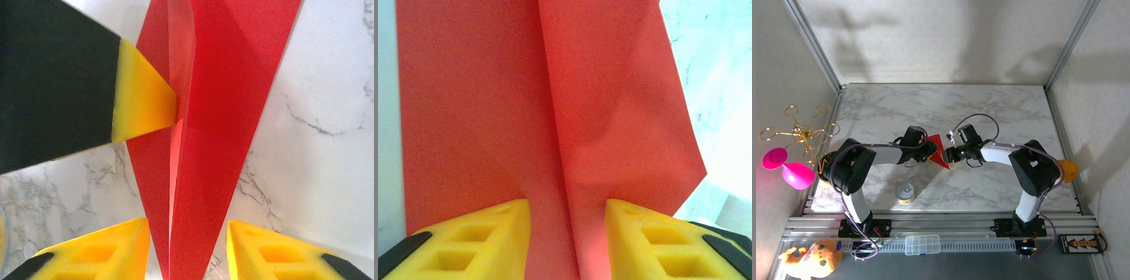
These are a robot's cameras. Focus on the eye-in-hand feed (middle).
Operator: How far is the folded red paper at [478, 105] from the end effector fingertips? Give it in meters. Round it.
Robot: That's about 0.06 meters.
